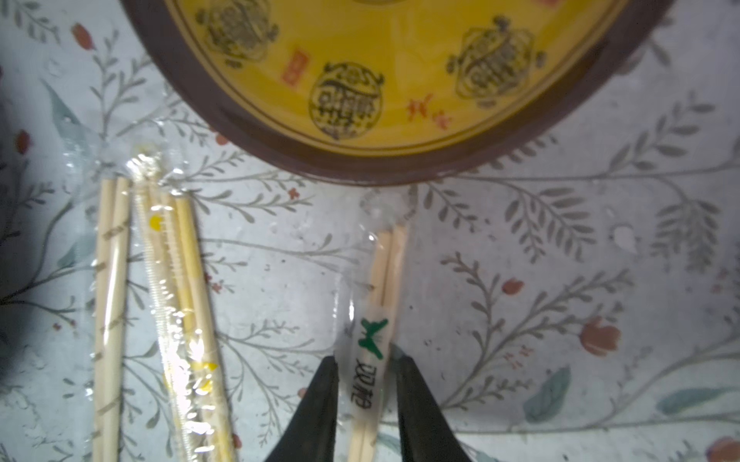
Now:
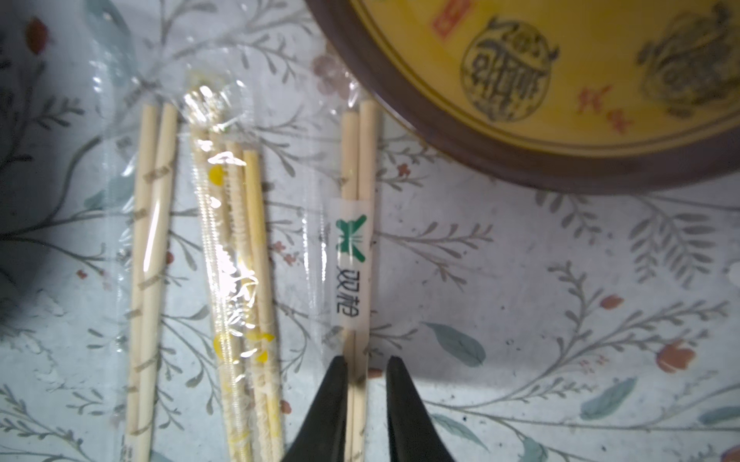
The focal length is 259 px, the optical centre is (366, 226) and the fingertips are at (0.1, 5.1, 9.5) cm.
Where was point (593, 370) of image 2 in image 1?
[520, 363]
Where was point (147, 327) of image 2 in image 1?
[108, 369]
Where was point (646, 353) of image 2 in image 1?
[568, 337]
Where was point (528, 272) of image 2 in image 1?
[423, 268]
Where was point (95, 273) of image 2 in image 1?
[67, 324]
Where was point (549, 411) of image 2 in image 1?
[492, 417]
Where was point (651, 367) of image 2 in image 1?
[579, 352]
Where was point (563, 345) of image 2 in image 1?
[481, 339]
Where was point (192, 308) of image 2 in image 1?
[145, 346]
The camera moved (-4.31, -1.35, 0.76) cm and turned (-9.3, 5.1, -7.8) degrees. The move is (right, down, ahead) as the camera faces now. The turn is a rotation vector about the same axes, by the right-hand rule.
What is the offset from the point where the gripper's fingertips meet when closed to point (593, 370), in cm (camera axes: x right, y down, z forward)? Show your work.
In image 1: (520, 363)
Lens distortion: small
With the camera's turn undone = (520, 363) rotated by (9.3, -5.1, 7.8) degrees = (466, 324)
Parallax in x = 466 - 593 = -127 px
Pixels from centre = 466 - 366 = 100 px
Depth = (focal length · move right - pixels from centre · move ahead) / parallax = (259 · (-4.31) - 100 · 0.76) / (-127) = (-1116.29 - 76) / (-127) = -1192.29 / (-127) = 9.4 cm
Right of the camera ≈ 8.3 cm
Down from the camera ≈ 4.9 cm
Offset = (right, down, depth) - fingertips = (8.3, 4.9, 9.4) - (0.1, 5.1, 9.5) = (8.2, -0.2, -0.1) cm
Between the fingers? no
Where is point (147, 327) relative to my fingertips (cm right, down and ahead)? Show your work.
In image 1: (108, 369)
Lens distortion: small
With the camera's turn undone = (108, 369) rotated by (9.3, -5.1, 7.8) degrees = (62, 292)
Parallax in x = 62 - 147 = -85 px
Pixels from centre = 62 - 366 = -304 px
Depth = (focal length · move right - pixels from centre · move ahead) / parallax = (259 · (-4.31) - (-304) · 0.76) / (-85) = (-1116.29 - (-231.04)) / (-85) = -885.25 / (-85) = 10.4 cm
Right of the camera ≈ -8.9 cm
Down from the camera ≈ 3.8 cm
Offset = (right, down, depth) - fingertips = (-8.9, 3.8, 10.4) - (0.1, 5.1, 9.5) = (-9.0, -1.3, 0.9) cm
Between the fingers? no
